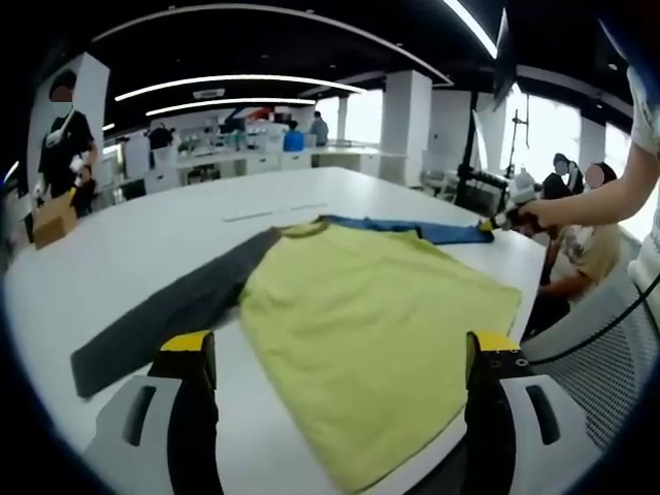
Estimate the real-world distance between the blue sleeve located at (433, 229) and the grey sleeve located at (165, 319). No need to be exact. Looks like 55 cm.
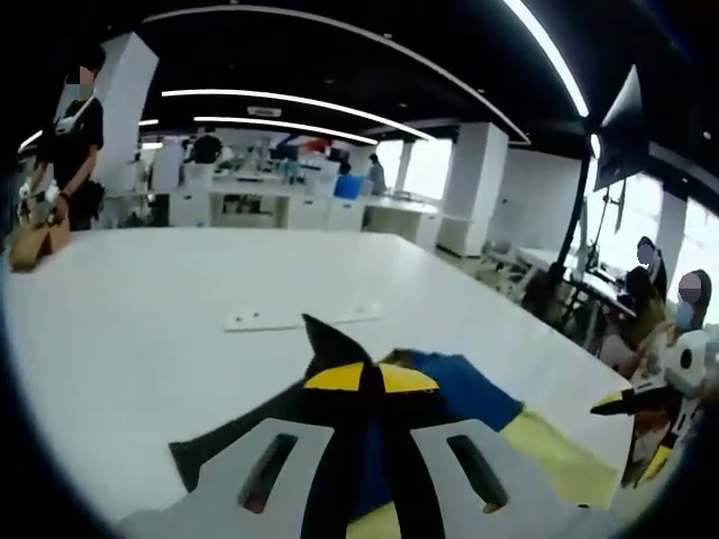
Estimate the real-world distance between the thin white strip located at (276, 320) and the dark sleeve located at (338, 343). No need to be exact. Looks like 27 cm.
